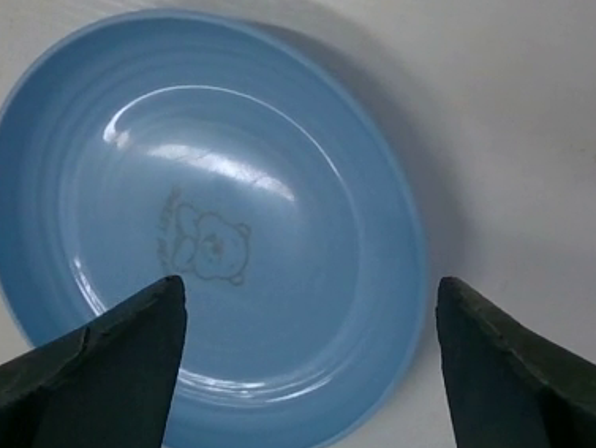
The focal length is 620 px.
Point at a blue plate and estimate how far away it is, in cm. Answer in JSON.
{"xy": [171, 143], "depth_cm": 26.5}
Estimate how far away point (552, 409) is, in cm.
7.4
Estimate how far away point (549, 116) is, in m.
0.224
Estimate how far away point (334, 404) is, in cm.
27.2
